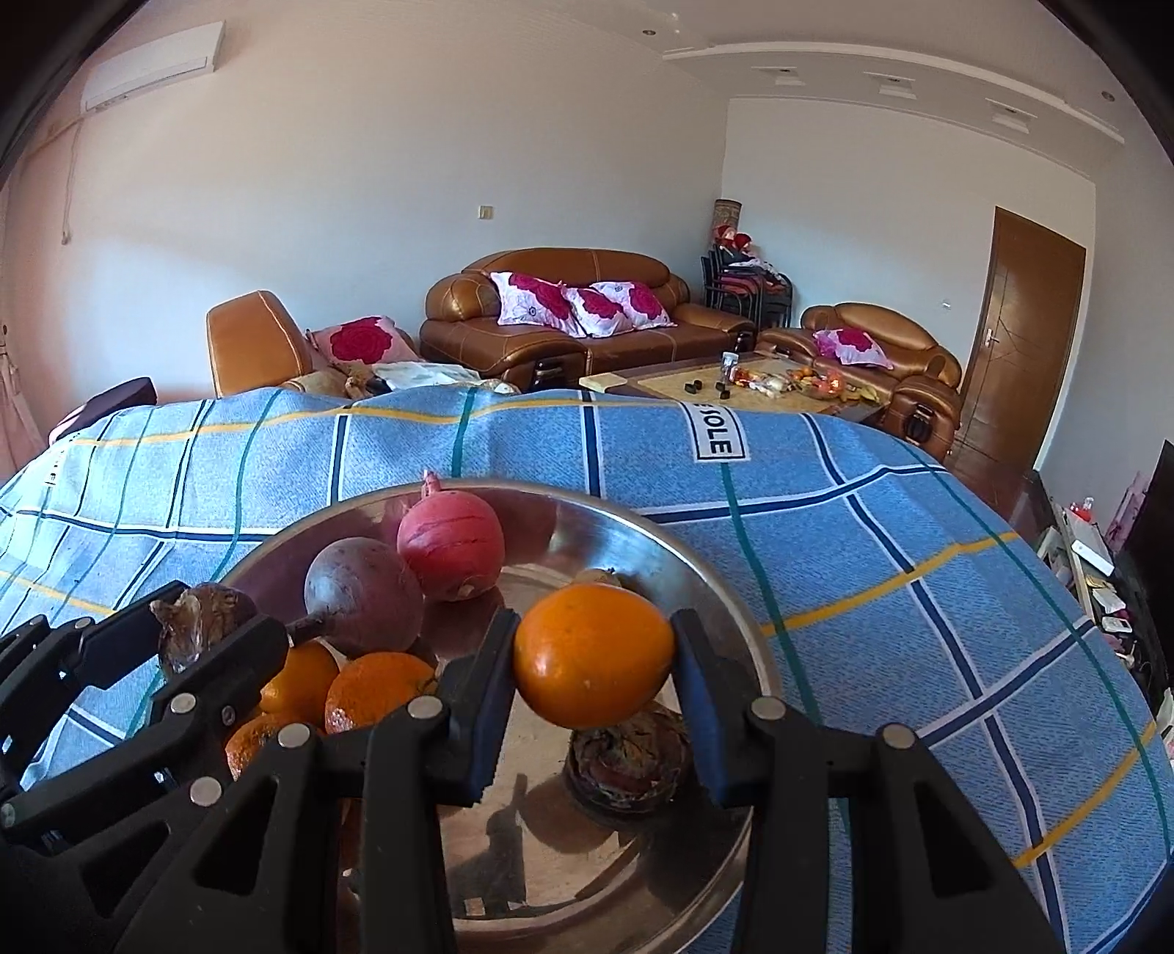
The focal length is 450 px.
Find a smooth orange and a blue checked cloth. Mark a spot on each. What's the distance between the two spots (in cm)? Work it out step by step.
Smooth orange: at (593, 647), depth ≈ 9.4 cm
Blue checked cloth: at (894, 597), depth ≈ 18.6 cm
Gap across the image ≈ 15.2 cm
Depth gap = 18.6 - 9.4 = 9.2 cm
Straight-line distance = √(gap across the image² + depth gap²) = √(15.2² + 9.2²) = 17.8 cm
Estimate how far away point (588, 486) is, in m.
0.248
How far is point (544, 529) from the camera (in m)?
0.227
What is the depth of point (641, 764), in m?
0.125
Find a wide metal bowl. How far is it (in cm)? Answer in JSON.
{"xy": [540, 875], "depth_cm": 11.0}
